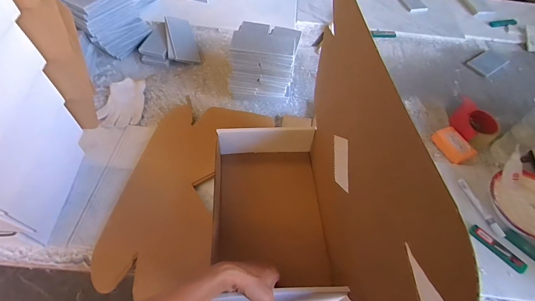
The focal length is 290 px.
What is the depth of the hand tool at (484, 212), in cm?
62.7
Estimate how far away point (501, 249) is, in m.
0.58
